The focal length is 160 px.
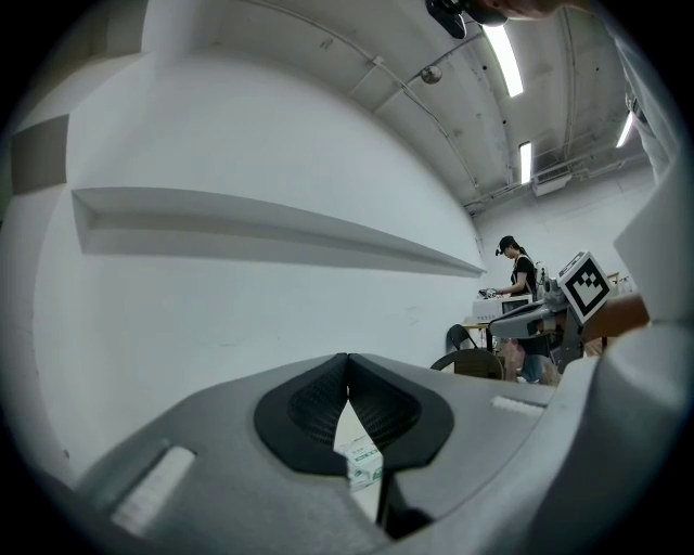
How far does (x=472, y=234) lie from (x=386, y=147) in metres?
3.034

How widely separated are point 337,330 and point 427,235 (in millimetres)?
1019

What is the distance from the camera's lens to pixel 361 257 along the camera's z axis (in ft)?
3.027

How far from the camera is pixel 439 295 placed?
148.8 cm

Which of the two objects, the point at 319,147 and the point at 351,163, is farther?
the point at 351,163

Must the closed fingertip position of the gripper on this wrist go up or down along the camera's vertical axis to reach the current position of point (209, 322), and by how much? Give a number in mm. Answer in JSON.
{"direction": "down", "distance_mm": 102}

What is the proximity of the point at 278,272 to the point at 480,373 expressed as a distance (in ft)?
4.831

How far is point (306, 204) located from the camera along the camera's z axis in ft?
1.876

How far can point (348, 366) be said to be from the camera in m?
0.101

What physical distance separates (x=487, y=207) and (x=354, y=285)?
16.715ft

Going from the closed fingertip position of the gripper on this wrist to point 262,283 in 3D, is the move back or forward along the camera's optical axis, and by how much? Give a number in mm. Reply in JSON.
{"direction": "forward", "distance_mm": 461}

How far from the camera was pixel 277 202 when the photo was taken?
1.641 ft

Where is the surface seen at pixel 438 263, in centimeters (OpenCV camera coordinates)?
(99.9, -11.8, 164.4)

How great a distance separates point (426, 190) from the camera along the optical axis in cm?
159.7

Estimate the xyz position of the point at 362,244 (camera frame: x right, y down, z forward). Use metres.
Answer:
(0.095, -0.180, 0.955)

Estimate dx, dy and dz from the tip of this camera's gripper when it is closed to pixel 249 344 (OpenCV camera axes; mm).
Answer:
(-341, 186, 383)

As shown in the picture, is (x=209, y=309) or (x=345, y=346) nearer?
(x=209, y=309)

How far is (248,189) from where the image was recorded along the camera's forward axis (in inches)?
17.58

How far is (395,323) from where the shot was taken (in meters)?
0.970

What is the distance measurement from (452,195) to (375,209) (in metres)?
2.994

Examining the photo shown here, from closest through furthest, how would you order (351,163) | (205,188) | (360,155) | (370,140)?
(205,188) → (351,163) → (360,155) → (370,140)

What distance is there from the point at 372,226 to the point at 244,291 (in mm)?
629

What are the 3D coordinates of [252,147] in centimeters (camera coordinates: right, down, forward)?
(-35.6, -48.0, 47.5)

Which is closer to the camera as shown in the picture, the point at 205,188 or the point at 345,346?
the point at 205,188

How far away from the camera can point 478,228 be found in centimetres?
377.1

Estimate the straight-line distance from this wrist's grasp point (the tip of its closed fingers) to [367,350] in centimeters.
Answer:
76.3

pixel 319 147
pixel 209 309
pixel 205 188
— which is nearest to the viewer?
pixel 205 188
